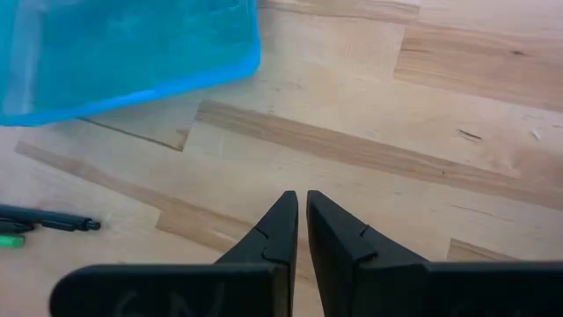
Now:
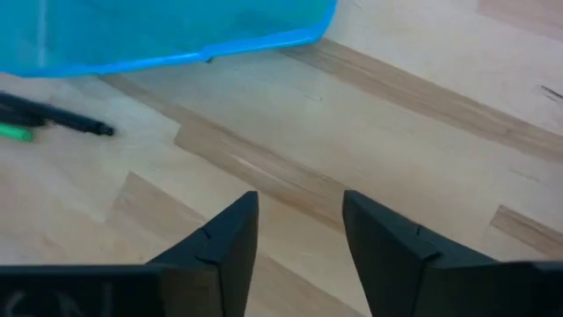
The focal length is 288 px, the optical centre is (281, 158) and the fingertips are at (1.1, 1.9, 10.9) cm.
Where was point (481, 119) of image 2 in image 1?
[418, 165]
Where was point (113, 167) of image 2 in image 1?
[102, 259]
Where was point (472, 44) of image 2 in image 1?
[397, 104]
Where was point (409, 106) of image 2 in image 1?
[357, 163]
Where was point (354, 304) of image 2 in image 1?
out of view
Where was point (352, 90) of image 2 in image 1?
[304, 156]
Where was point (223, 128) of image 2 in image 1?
[200, 207]
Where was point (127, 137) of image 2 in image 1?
[113, 228]
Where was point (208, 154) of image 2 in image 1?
[189, 233]
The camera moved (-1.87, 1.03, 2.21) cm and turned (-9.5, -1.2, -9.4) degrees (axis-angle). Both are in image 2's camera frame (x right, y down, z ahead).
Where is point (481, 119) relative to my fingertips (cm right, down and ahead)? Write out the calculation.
Match in image 1: (418, 165)
Lens distortion: small
Without the rotation = (418, 165) rotated by (9.5, 1.2, 9.4) degrees = (427, 140)
Disparity in x = 427 - 481 = -54 px
Pixels from centre = 427 - 281 = 146 px
Depth = (focal length · move right - pixels from centre · move ahead) / disparity = (288 · (-1.87) - 146 · 2.21) / (-54) = (-538.56 - 322.66) / (-54) = -861.22 / (-54) = 15.9 cm
Right of the camera ≈ 11.2 cm
Down from the camera ≈ -2.2 cm
From the fingertips = (right, down, depth) - fingertips = (11.2, -2.2, 15.9) - (1.1, 1.9, 10.9) = (10.1, -4.1, 5.0) cm
If I closed now, would that point be between the fingertips? no
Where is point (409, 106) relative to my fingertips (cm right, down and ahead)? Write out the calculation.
Match in image 1: (357, 163)
Lens distortion: small
Without the rotation = (357, 163) rotated by (9.5, 1.2, 9.4) degrees = (366, 128)
Disparity in x = 366 - 409 = -43 px
Pixels from centre = 366 - 281 = 85 px
Depth = (focal length · move right - pixels from centre · move ahead) / disparity = (288 · (-1.87) - 85 · 2.21) / (-43) = (-538.56 - 187.85) / (-43) = -726.41 / (-43) = 16.9 cm
Right of the camera = (x - centre x) · depth / focal length = (409 - 281) · 16.9 / 288 = 7.5 cm
Down from the camera = (y - centre y) · depth / focal length = (106 - 158) · 16.9 / 288 = -3.1 cm
From the fingertips = (right, down, depth) - fingertips = (7.5, -3.1, 16.9) - (1.1, 1.9, 10.9) = (6.4, -5.0, 6.0) cm
If I closed now, would that point be between the fingertips? no
